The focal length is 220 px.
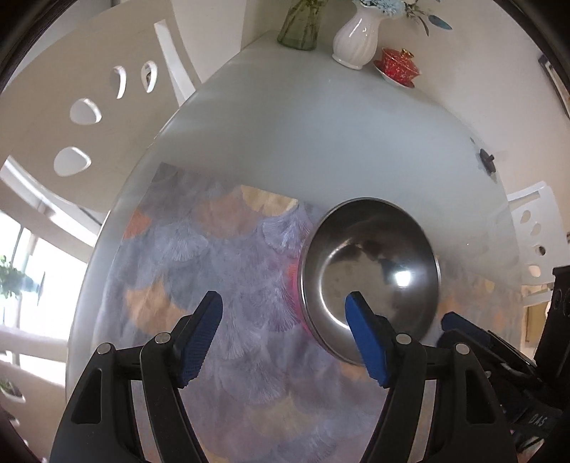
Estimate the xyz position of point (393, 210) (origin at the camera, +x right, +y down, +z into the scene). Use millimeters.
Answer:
(80, -20, 145)

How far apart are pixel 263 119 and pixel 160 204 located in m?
0.153

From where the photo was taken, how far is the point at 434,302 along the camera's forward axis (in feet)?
0.441

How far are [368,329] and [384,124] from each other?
324 mm

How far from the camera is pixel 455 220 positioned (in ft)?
0.830

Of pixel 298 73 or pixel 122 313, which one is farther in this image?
pixel 298 73

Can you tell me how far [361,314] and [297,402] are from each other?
0.116m

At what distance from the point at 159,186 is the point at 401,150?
31.6 cm

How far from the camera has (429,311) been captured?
0.134m

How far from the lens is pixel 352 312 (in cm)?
10.0

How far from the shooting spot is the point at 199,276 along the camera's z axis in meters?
0.165

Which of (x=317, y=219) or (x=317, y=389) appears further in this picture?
(x=317, y=219)

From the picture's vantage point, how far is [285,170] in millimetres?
214

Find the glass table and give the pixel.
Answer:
(320, 142)

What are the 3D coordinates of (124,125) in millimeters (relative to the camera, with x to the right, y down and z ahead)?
(-228, -163, 224)

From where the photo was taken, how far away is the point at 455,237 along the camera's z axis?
0.793ft

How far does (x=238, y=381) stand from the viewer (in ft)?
0.467
